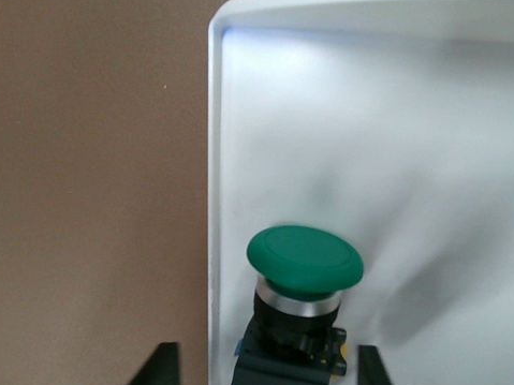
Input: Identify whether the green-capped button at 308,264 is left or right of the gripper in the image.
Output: I'm going with right.
